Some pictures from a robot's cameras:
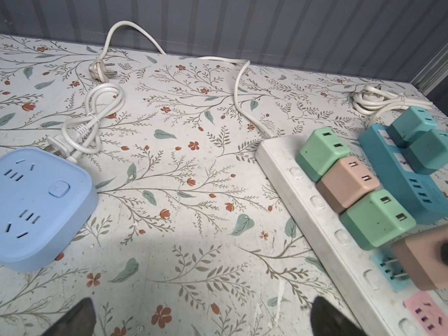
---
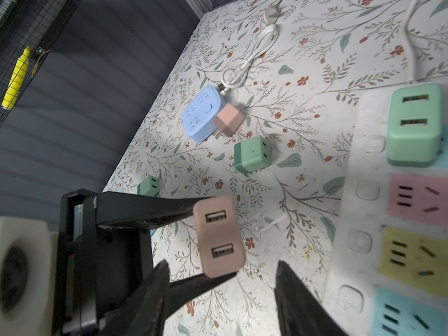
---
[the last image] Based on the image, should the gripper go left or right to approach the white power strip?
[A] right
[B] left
A
